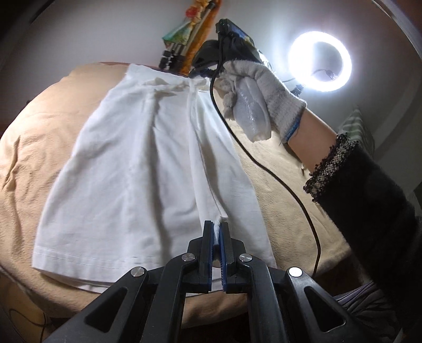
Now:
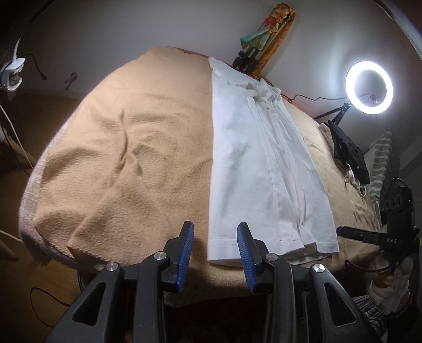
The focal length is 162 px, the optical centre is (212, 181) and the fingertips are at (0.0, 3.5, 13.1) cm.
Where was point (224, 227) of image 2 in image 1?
[44, 237]
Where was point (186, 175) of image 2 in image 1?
[40, 186]
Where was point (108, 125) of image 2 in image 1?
[8, 152]
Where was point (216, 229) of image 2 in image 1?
[37, 238]
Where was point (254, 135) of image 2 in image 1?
[129, 131]
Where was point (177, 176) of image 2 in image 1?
[34, 189]
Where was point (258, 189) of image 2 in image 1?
[104, 194]
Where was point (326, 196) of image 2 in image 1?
[254, 191]
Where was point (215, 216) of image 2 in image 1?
[40, 225]
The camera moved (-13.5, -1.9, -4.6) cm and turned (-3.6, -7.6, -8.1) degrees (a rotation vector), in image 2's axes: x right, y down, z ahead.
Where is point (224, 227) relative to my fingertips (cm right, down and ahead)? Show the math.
Match in image 1: (44, 237)
Lens distortion: too large to triangulate
Depth ~ 13.7 cm
Right of the camera ~ 1.1 cm
Down from the camera ~ 4.1 cm
Offset = (right, down, depth) - fingertips = (1.1, 4.1, 13.7) - (0.0, 3.5, 13.1) = (1.1, 0.6, 0.6) cm
Would closing now pinch that exact spot? yes
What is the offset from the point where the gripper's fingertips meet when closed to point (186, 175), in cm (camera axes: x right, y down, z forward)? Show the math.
Match in image 1: (40, 186)
Lens distortion: too large to triangulate
Depth ~ 16.1 cm
Right of the camera = (x - centre x) * depth / focal length = (186 - 212) * 16.1 / 162 = -2.6 cm
Down from the camera = (y - centre y) * depth / focal length = (175 - 181) * 16.1 / 162 = -0.6 cm
Offset = (right, down, depth) - fingertips = (-2.6, -0.6, 16.1) - (0.0, 3.5, 13.1) = (-2.6, -4.1, 3.0) cm
Would closing now pinch that exact spot? no
